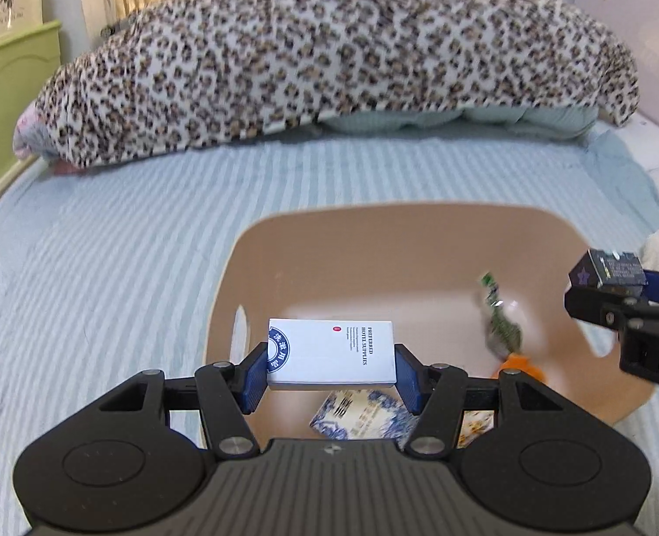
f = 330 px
Input: How far from the point at (x=254, y=282) is the tan plastic bin at (x=376, y=232)? If it isn't there, say "None".
Output: Approx. 105 mm
Input: At which pixel can you see the light blue striped sheet, and how far away, in mm? If it isn't there, say "None".
Output: (x=114, y=258), 370 mm
Input: Give a pixel on a blue-and-white packet, and its distance along the optical axis in mm. If it isn't there, say "None".
Output: (x=363, y=413), 193 mm
Input: Where in the image can you see the green packet? If it isn't there, say "None".
Output: (x=501, y=324)
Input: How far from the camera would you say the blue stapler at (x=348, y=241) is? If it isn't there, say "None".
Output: None
